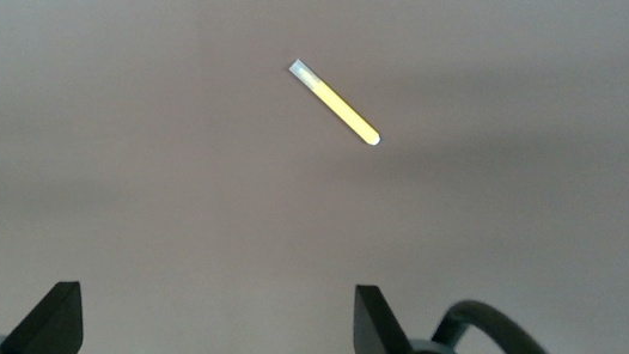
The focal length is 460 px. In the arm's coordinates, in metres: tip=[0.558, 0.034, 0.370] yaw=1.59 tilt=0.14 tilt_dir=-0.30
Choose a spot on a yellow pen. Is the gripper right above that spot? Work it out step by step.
Yellow pen: at (336, 103)
Where the gripper would land: (254, 97)
Offset right in the picture ≈ 0.092 m
Offset up in the picture ≈ -0.007 m
Picture right, in the arm's axes = (cos(yaw), sin(yaw)) = (cos(1.59), sin(1.59)) = (-0.019, 1.000)
Picture up, in the arm's axes = (-sin(yaw), cos(yaw)) = (-1.000, -0.019)
Move = offset right * picture right + offset up * picture up = 0.092 * (-0.019, 1.000) + (-0.007) * (-1.000, -0.019) = (0.005, 0.092) m
Goal = tip + move = (0.558, 0.034) + (0.005, 0.092) = (0.563, 0.126) m
Length of the move = sqrt(0.005^2 + 0.092^2) = 0.092 m
Lined up (within 0.02 m)? 0.092 >= 0.02, so no
